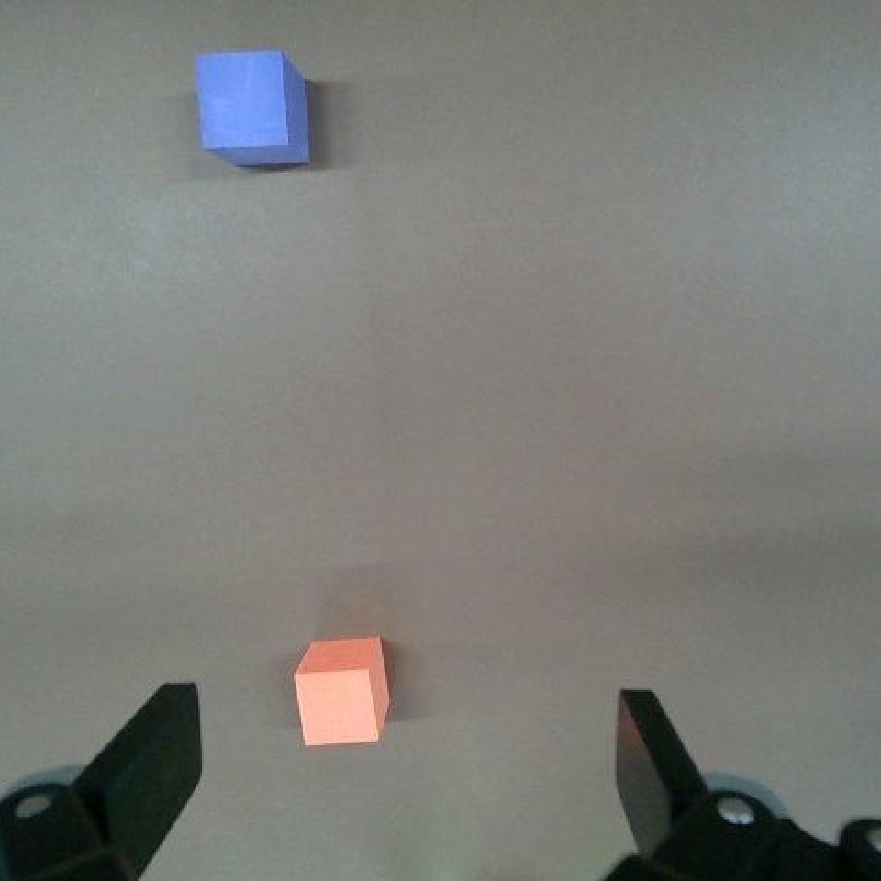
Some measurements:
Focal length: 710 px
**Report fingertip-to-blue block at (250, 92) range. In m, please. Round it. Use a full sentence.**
The separation between the fingertips and the blue block at (250, 92) measures 0.45 m.

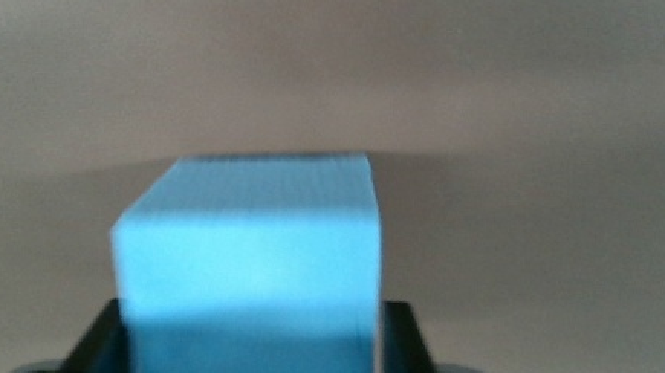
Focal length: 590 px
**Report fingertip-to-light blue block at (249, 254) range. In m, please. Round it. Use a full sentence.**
The separation between the fingertips and the light blue block measures 0.04 m.

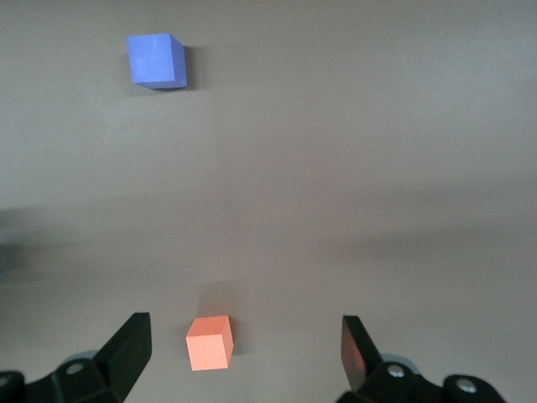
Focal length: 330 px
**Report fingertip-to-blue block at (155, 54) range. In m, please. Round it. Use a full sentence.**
The separation between the fingertips and the blue block at (155, 54) measures 0.40 m.

